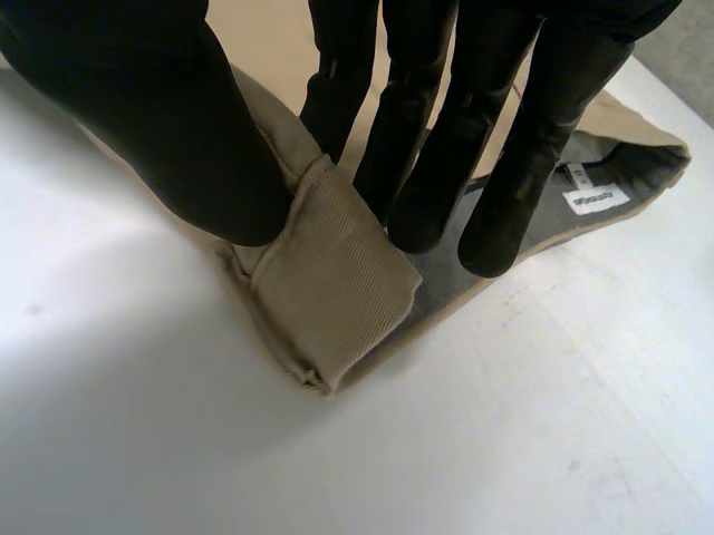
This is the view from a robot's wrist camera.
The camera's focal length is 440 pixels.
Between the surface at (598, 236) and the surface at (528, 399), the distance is 5.6 inches.
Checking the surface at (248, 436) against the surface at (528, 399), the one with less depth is the surface at (248, 436).
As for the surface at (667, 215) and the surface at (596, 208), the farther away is the surface at (667, 215).
